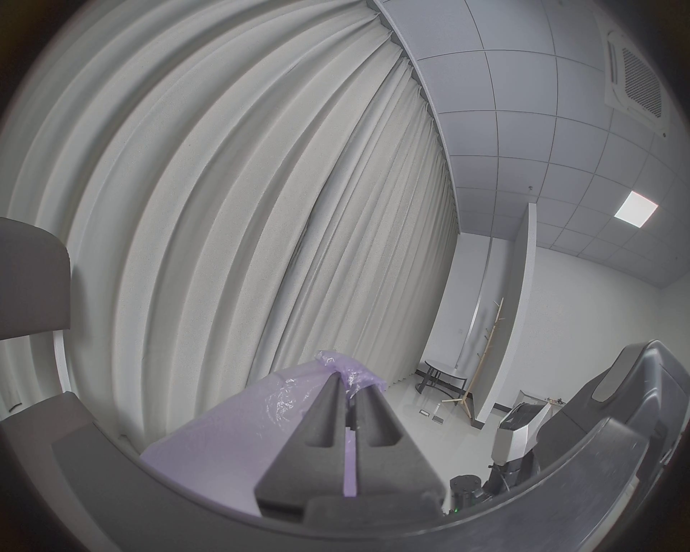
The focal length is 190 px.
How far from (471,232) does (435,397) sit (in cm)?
313.0

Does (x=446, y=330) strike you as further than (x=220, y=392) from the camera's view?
Yes

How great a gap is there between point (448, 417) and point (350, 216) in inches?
94.64

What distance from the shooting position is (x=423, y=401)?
6.622 ft

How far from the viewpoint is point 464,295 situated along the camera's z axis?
123.81 inches

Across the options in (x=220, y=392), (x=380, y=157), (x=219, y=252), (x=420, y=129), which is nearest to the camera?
(x=219, y=252)

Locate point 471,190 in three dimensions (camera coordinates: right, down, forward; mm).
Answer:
(1882, -1290, 2295)

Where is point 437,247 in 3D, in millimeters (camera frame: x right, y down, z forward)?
(1213, -389, 2297)

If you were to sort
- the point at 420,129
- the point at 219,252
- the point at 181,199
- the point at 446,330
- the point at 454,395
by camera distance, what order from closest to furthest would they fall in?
the point at 181,199
the point at 219,252
the point at 420,129
the point at 454,395
the point at 446,330

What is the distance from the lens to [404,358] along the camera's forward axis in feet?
7.508

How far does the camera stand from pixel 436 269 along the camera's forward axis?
2487 mm

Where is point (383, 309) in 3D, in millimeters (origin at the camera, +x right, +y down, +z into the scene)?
(299, 247, 1414)

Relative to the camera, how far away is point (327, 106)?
2.264 feet

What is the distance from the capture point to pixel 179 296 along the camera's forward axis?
0.473 m

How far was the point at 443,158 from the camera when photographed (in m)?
1.947

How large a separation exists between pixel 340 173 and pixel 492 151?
2120mm

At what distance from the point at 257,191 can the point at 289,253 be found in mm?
241

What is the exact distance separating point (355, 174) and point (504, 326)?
2628mm

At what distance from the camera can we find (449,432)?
1.363 meters

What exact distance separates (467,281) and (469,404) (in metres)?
2.165

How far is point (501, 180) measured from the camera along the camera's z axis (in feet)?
5.970

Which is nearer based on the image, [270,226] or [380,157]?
[270,226]

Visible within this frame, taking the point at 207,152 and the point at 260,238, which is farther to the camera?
the point at 260,238
